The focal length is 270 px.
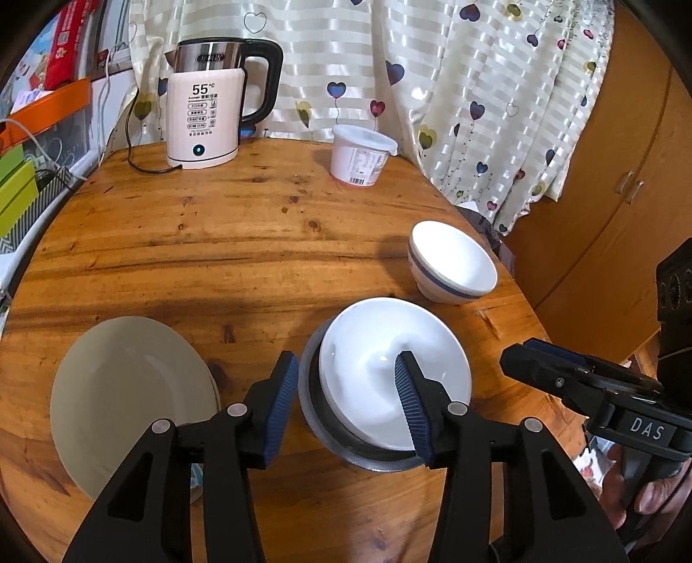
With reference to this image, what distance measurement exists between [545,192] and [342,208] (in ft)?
2.865

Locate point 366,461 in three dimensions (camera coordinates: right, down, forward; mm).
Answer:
(14, 105, 139)

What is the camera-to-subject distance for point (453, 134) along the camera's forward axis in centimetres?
60.3

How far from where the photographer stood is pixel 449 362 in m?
0.184

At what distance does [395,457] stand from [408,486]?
0.053 metres

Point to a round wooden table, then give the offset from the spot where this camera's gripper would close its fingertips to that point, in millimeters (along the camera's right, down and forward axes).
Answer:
(242, 243), offset (-116, -89, 157)

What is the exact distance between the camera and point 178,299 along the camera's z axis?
21.9 centimetres

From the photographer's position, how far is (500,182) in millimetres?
800

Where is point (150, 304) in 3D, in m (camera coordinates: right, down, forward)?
(-0.186, 0.013, 0.206)

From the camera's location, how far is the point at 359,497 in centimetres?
15.2

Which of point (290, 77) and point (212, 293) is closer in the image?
point (212, 293)

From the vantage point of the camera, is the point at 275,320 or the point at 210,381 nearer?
the point at 210,381

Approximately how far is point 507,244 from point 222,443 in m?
1.185

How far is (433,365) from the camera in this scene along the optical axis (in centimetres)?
18.6

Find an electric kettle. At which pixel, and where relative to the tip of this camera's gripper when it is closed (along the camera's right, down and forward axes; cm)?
(208, 117), offset (-21.8, -31.2, 18.9)

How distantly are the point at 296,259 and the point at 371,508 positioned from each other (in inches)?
9.96

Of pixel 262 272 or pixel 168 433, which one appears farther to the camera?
pixel 262 272

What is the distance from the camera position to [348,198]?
41.0cm

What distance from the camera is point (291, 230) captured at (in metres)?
0.322

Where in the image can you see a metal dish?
[316,416]

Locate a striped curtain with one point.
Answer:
(433,65)
